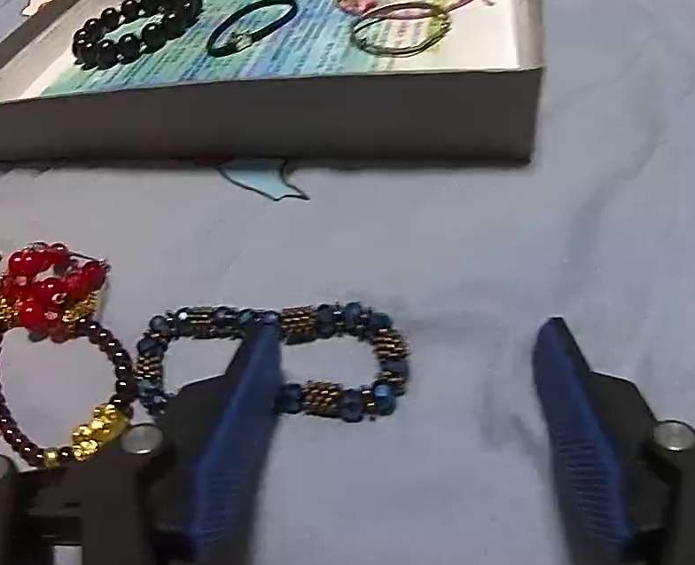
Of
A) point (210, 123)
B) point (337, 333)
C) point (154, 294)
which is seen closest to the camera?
point (337, 333)

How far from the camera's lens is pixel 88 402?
0.451 feet

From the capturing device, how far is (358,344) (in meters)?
0.135

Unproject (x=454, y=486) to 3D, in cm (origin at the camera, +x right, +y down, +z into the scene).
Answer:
(2.1, 4.4, 10.8)

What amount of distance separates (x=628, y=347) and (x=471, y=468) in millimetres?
49

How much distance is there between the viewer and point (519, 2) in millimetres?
226

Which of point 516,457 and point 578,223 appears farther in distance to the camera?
point 578,223

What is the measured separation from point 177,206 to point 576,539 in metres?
0.158

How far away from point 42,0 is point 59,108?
288mm

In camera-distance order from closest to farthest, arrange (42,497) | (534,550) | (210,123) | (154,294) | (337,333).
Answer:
(42,497) → (534,550) → (337,333) → (154,294) → (210,123)

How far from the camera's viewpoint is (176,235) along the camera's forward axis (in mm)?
175

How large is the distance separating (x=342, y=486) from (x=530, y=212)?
0.315ft

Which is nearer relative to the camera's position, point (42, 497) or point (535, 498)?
point (42, 497)

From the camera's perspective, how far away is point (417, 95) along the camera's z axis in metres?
0.159

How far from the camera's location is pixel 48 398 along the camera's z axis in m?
0.141

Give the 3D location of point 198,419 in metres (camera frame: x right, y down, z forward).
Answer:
(-0.025, 0.024, 0.088)

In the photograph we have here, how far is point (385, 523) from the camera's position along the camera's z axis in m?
0.106

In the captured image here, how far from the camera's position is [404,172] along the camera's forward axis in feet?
0.576

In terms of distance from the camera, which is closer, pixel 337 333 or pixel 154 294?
pixel 337 333

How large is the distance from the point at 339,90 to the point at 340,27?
0.112 meters

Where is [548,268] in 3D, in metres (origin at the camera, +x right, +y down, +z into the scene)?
(0.054, -0.003, 0.141)

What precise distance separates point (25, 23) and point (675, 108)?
363 millimetres

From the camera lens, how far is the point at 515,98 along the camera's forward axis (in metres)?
0.153
